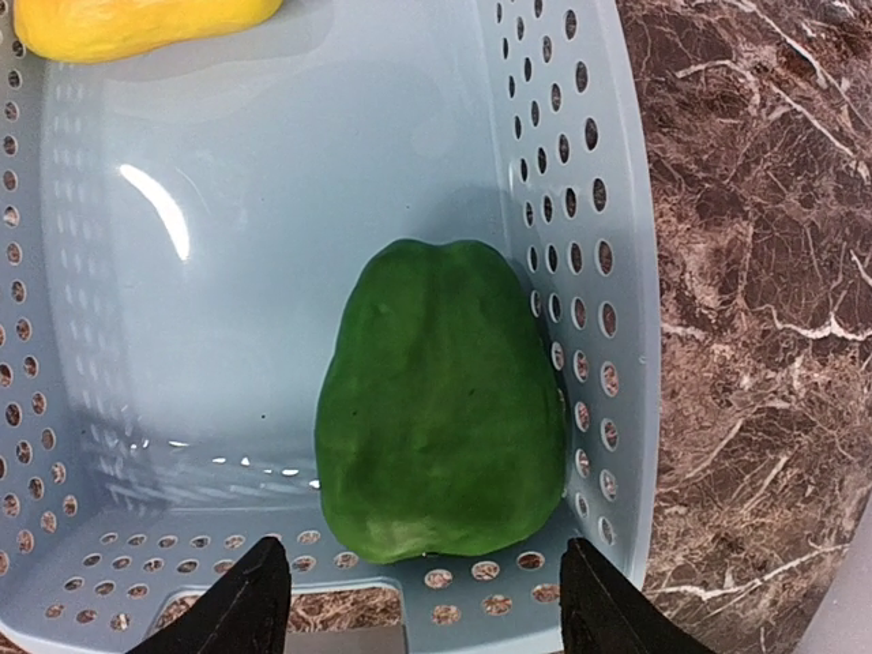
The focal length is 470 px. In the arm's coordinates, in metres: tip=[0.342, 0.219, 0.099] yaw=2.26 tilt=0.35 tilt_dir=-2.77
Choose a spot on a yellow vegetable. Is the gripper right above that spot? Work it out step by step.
Yellow vegetable: pixel (64, 30)
Where the gripper would land: (417, 526)
Error right in the image: about -0.118 m
Error up in the image: about 0.153 m
Image right, in the arm's axes = (cos(yaw), sin(yaw)) = (cos(2.26), sin(2.26)) = (-0.636, 0.772)
Image up, in the arm's axes = (-sin(yaw), cos(yaw)) = (-0.772, -0.636)
Move = error right * image right + error up * image up = -0.118 * (-0.636, 0.772) + 0.153 * (-0.772, -0.636) = (-0.043, -0.188) m
Goal = tip + move = (0.342, 0.219) + (-0.043, -0.188) = (0.299, 0.031) m
Distance to move = sqrt((-0.043)^2 + (-0.188)^2) = 0.193 m
Lined up (within 0.02 m)? 0.193 >= 0.02, so no
